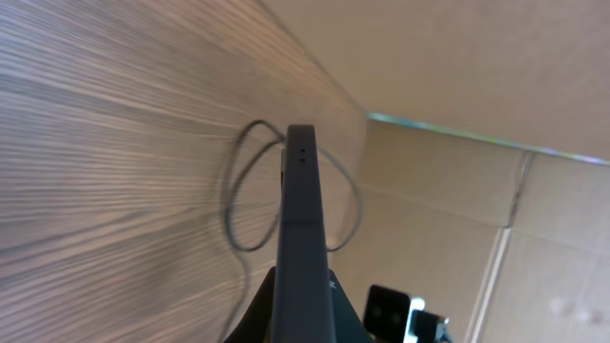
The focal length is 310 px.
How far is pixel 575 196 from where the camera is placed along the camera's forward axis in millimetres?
758

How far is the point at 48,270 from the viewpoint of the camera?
23.0cm

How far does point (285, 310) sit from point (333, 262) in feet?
3.211

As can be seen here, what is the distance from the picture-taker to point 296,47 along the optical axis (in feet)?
1.556

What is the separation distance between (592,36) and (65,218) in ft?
1.583

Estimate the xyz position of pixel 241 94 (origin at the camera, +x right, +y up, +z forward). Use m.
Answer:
(-0.080, 0.096, 0.384)

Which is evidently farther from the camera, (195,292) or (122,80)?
(195,292)

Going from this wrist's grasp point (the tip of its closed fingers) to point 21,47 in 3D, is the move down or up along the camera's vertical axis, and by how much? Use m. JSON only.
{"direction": "up", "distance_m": 0.109}

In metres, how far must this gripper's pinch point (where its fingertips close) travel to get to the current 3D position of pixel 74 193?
0.224

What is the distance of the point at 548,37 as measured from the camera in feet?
1.003

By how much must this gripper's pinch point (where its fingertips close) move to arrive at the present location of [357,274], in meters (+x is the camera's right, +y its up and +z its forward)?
(0.163, -0.288, 0.871)

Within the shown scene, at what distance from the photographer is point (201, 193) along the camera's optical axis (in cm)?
36.3

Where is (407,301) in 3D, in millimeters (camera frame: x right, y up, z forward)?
(84, -107, 254)

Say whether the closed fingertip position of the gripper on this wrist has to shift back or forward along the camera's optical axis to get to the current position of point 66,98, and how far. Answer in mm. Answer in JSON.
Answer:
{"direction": "forward", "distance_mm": 118}

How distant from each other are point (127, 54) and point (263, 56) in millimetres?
192

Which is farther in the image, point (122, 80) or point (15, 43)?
point (122, 80)

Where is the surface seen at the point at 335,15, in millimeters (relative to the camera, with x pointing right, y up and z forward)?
(34, 185, 364)

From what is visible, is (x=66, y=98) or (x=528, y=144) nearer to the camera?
(x=66, y=98)

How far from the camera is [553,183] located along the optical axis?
77.7 centimetres

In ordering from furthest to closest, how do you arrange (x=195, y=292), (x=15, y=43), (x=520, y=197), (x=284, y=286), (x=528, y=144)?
(x=520, y=197), (x=528, y=144), (x=195, y=292), (x=15, y=43), (x=284, y=286)

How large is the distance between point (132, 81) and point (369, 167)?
0.793m

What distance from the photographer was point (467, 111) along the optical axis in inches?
24.85

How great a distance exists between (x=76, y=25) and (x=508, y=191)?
3.065 feet

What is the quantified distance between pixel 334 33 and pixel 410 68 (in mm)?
139

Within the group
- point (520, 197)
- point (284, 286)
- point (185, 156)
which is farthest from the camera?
point (520, 197)

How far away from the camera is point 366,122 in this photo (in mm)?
948

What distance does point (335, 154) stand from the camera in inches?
30.28
